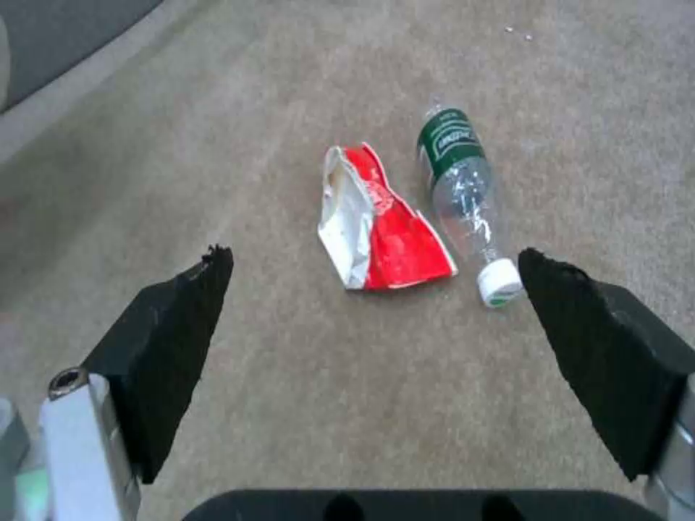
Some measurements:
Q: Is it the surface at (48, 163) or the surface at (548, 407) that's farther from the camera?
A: The surface at (48, 163)
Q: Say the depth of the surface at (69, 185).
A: 447 mm
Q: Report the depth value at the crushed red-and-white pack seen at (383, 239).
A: 307 mm
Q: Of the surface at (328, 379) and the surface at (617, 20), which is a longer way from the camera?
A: The surface at (617, 20)
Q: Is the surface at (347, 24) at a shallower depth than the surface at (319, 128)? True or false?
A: False
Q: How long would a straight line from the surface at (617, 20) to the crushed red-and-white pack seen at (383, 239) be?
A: 468 mm
